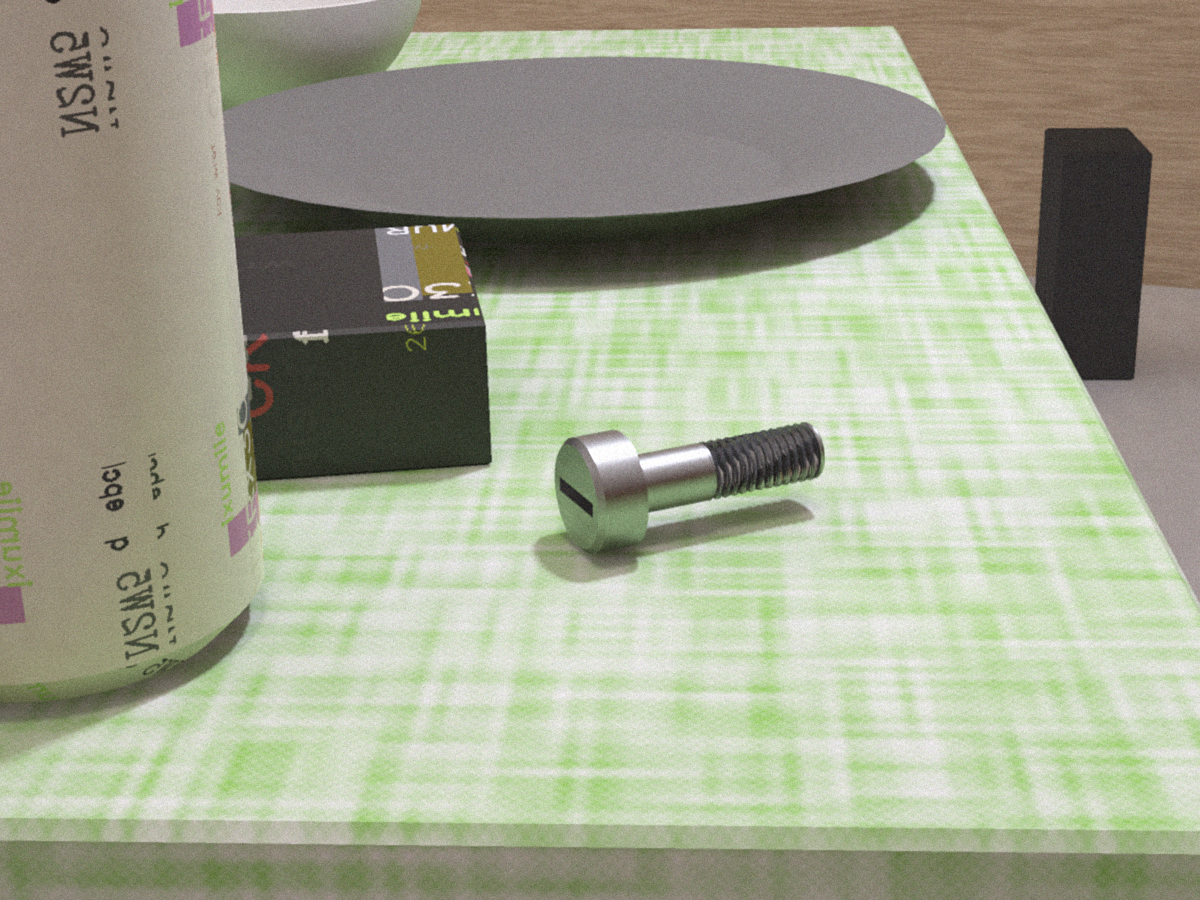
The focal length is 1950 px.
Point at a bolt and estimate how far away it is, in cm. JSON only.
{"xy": [643, 484], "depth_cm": 30.6}
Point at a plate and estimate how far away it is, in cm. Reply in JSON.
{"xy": [574, 144], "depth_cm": 57.7}
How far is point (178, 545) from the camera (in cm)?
26.9
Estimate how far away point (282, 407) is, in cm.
34.1
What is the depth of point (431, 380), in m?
0.343
